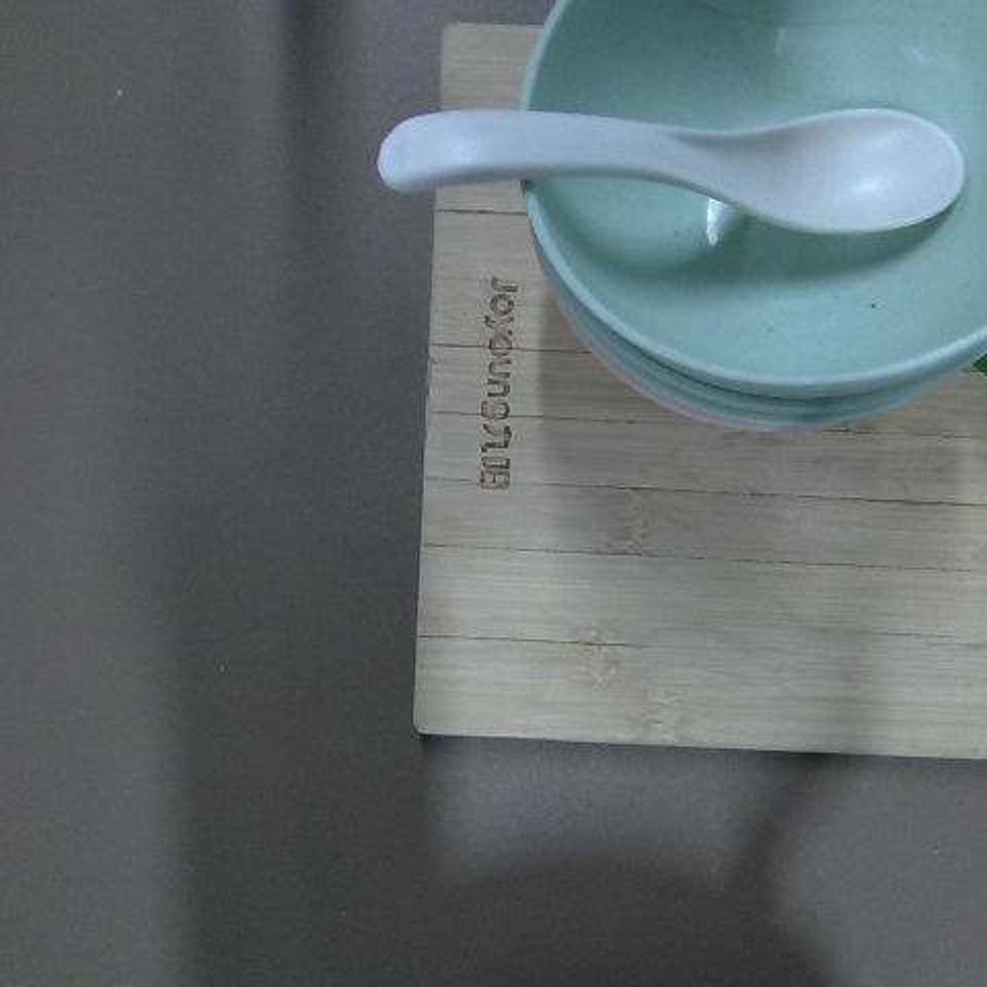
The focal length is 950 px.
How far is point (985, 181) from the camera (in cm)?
24.4
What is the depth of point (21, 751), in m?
0.333
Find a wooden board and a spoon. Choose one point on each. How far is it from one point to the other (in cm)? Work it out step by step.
Wooden board: at (724, 617), depth ≈ 31.9 cm
Spoon: at (825, 186), depth ≈ 24.9 cm
Gap in the image plane ≈ 12.4 cm
Depth gap = 31.9 − 24.9 = 7.0 cm
Distance = √(gap in the image plane² + depth gap²) = √(12.4² + 7.0²) = 14.2 cm
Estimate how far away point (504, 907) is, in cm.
33.1
